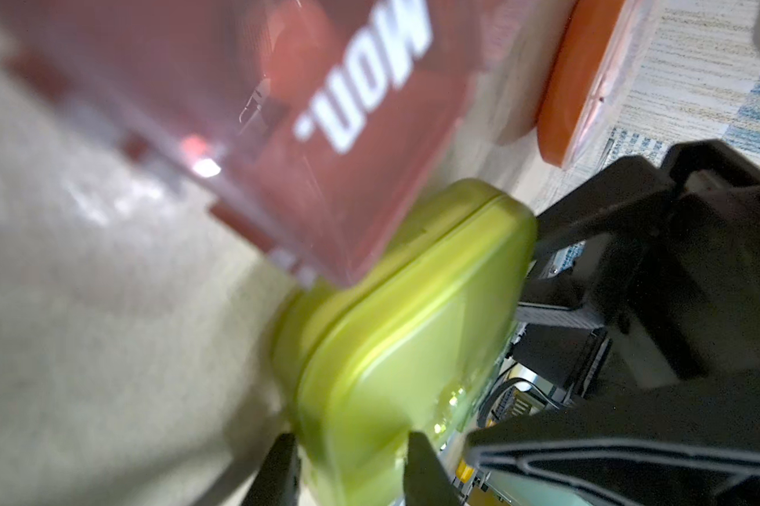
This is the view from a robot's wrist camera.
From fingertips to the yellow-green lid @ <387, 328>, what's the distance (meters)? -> 0.043
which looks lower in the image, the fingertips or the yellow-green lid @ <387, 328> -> the fingertips
